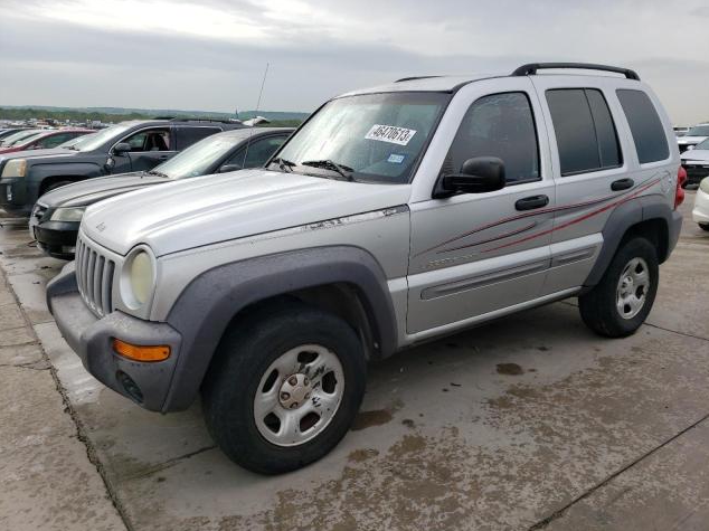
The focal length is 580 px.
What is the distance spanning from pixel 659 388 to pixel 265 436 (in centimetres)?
246

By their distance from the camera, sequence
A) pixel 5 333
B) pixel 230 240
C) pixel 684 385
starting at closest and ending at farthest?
pixel 230 240 < pixel 684 385 < pixel 5 333

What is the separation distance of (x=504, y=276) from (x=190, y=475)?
1.98 m

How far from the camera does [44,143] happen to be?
14.2 metres

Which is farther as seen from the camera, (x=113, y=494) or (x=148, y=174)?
(x=148, y=174)

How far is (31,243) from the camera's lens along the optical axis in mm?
8181

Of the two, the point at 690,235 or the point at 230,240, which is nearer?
the point at 230,240

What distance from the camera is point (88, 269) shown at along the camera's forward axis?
2.92 m

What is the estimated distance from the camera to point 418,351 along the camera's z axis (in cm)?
416

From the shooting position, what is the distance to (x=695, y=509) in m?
2.46

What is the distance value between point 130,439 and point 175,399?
2.87 feet

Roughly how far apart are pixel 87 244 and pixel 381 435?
1812mm

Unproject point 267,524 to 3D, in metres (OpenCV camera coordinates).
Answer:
(-0.35, 1.06, 2.39)

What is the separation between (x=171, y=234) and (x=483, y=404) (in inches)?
79.1

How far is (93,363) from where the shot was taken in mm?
2471

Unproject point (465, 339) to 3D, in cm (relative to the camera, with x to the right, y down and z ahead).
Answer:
(84, 55, 438)

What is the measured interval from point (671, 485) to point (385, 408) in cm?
145

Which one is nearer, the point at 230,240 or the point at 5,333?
the point at 230,240

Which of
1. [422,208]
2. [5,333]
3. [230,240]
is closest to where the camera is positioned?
[230,240]

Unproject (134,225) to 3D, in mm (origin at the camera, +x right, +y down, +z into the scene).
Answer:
(-1025, -188, 2723)

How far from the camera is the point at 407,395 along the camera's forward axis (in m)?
3.49

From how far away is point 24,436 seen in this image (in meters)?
3.08

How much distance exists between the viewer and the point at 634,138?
4.07 m
